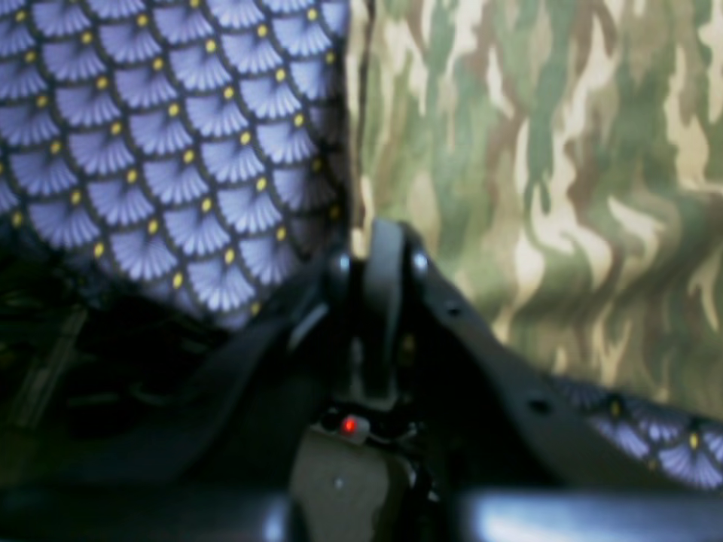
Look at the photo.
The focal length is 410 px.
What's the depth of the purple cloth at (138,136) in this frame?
about 207 mm

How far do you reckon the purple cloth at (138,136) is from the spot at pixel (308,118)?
about 85 mm

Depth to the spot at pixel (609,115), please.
about 197 mm

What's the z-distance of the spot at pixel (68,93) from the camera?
about 208 mm

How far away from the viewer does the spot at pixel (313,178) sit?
about 207 mm

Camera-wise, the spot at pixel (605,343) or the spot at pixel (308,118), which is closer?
the spot at pixel (605,343)

